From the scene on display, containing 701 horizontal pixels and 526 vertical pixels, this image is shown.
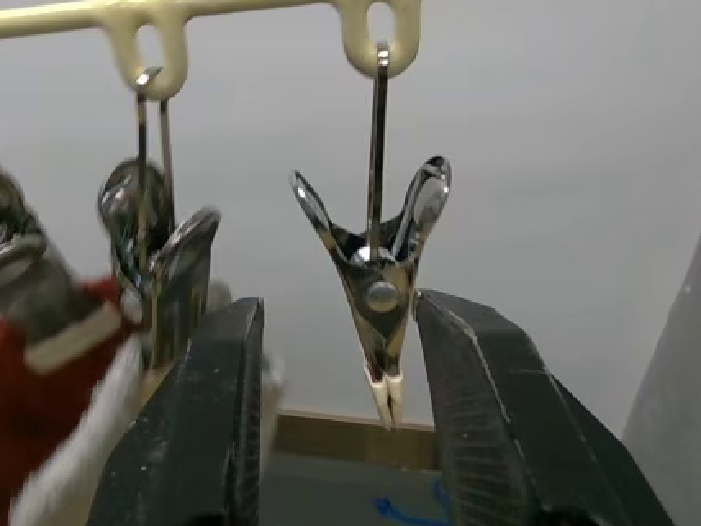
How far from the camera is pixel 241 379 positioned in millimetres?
75

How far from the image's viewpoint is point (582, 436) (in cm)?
7.0

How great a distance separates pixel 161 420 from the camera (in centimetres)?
7.0

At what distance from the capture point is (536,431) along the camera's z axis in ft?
0.230

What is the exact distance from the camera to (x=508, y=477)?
69 millimetres

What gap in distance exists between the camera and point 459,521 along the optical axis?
87 mm

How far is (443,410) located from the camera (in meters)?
0.096

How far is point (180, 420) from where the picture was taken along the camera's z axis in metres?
0.069

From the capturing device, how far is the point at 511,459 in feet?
0.225
